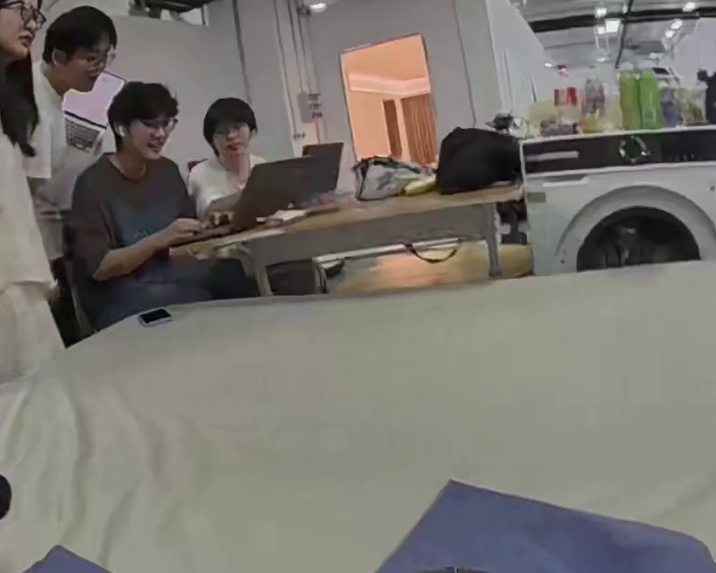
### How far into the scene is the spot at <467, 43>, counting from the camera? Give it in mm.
Its depth is about 5765 millimeters.

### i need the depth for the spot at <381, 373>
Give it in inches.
Roughly 27.5 inches from the viewpoint.

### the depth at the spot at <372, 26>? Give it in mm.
6090 millimeters or so.

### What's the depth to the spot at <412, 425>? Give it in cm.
Looks like 53.5 centimeters.

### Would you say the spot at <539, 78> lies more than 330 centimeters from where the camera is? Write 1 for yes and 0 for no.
1

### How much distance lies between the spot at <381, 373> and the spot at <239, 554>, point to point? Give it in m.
Straight line: 0.354 meters.

